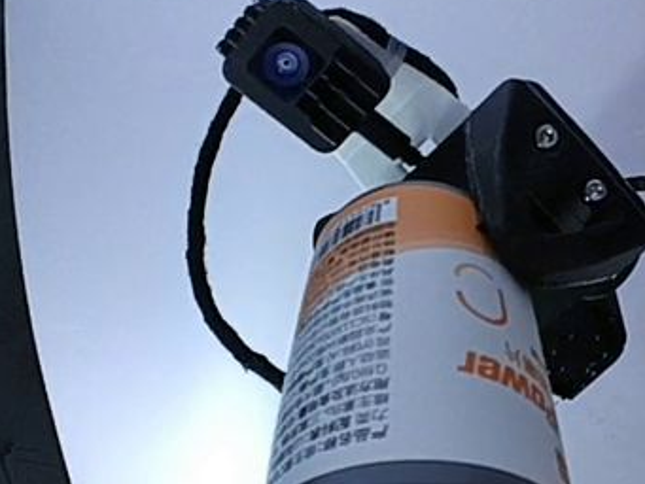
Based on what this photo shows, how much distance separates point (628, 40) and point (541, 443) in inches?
27.06

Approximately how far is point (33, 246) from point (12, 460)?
2599 millimetres

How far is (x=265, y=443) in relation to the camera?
2.740ft

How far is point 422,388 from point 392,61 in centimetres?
14.9

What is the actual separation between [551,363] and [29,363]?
3.34 m

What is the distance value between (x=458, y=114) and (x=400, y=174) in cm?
3.0

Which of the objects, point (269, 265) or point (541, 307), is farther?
point (269, 265)

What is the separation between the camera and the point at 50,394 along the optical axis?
2.976 ft

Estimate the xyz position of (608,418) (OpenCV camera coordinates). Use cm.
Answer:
(35.0, 21.9, 72.4)

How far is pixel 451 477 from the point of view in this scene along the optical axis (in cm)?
8.2

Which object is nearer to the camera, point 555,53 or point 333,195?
point 555,53

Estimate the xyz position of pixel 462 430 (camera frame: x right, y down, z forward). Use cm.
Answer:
(2.0, 2.7, 8.8)

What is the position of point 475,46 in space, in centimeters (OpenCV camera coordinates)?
(16.8, -22.2, 69.5)

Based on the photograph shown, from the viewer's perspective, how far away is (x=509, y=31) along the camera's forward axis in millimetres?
683

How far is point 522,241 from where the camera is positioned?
131 mm

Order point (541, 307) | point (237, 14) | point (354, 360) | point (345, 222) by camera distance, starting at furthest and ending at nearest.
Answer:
1. point (237, 14)
2. point (541, 307)
3. point (345, 222)
4. point (354, 360)

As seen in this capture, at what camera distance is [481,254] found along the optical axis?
127mm

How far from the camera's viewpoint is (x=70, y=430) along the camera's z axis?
910 millimetres

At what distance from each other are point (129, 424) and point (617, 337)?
754 mm

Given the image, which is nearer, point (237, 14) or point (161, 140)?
point (237, 14)

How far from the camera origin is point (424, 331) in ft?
0.34

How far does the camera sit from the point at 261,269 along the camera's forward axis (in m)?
0.79

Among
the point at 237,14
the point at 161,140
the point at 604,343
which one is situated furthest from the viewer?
the point at 161,140
